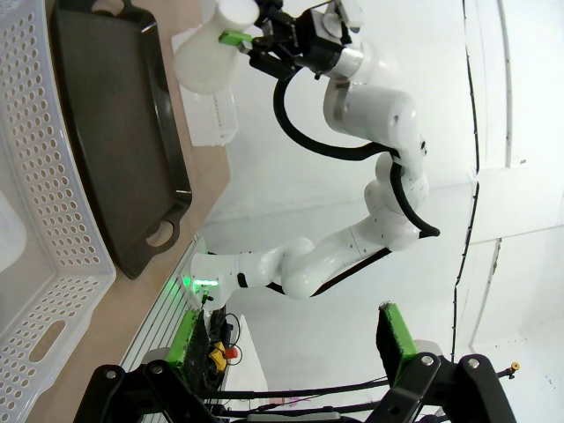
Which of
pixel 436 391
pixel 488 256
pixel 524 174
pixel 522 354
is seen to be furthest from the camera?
pixel 522 354

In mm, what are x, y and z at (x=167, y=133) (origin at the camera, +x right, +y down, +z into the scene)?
(-216, -155, 567)

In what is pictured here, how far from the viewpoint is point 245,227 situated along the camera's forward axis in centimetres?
185.7

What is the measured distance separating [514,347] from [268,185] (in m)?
2.59

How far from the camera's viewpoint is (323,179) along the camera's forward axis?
166.9 cm

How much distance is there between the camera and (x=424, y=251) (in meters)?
1.78

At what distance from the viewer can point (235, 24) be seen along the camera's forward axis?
1.096 feet

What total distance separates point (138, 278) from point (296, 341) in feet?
6.42

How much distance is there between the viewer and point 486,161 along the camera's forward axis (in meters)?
1.46

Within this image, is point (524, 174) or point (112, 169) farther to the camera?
point (524, 174)

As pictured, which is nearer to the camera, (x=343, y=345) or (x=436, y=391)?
(x=436, y=391)

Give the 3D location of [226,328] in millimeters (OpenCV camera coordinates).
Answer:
(-225, 453, 1220)

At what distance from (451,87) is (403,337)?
1582 millimetres

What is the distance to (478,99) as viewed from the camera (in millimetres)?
1312

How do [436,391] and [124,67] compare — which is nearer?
[436,391]

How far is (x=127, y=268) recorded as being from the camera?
391mm

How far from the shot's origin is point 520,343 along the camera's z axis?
7.053 feet

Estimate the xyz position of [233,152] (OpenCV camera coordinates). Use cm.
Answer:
(-25.9, -33.6, 165.8)

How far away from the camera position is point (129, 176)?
0.45 metres

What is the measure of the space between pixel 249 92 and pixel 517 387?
2936mm

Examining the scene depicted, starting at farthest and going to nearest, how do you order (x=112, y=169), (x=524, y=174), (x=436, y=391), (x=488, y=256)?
1. (x=488, y=256)
2. (x=524, y=174)
3. (x=112, y=169)
4. (x=436, y=391)

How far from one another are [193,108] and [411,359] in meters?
0.70

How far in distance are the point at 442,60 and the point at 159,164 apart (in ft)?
4.49
